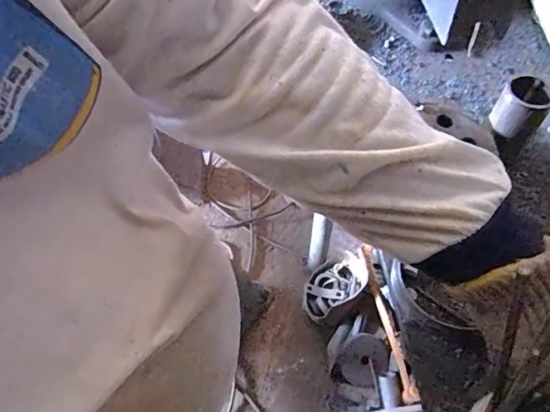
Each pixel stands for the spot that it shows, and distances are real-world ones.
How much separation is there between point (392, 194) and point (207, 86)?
0.12 metres

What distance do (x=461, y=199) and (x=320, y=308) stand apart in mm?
1023

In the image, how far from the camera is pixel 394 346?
112.2 centimetres

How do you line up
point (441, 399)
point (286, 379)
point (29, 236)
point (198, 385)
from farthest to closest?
point (286, 379) > point (441, 399) > point (198, 385) > point (29, 236)

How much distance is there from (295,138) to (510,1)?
0.970 feet

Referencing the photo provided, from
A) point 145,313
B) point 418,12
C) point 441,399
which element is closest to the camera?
point 145,313

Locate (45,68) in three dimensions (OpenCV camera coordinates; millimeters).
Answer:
(-96, -58, 194)

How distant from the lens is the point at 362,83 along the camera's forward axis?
0.824 feet

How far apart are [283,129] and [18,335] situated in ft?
0.54

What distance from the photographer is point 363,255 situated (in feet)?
4.01

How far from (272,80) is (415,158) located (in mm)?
88

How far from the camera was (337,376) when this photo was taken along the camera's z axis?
1.16 metres

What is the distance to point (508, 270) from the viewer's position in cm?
24.2

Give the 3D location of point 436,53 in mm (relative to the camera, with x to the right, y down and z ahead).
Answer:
(181, -171, 521)

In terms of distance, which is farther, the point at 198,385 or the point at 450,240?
the point at 198,385

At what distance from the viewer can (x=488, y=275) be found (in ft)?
0.81

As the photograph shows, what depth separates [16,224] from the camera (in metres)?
0.21

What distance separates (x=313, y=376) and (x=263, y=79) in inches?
41.84

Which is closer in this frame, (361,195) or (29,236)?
(29,236)

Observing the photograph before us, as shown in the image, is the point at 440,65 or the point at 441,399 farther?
the point at 440,65

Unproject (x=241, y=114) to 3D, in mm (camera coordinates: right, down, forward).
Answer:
(-19, -51, 260)

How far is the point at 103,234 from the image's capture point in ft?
0.81

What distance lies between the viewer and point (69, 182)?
0.23 m
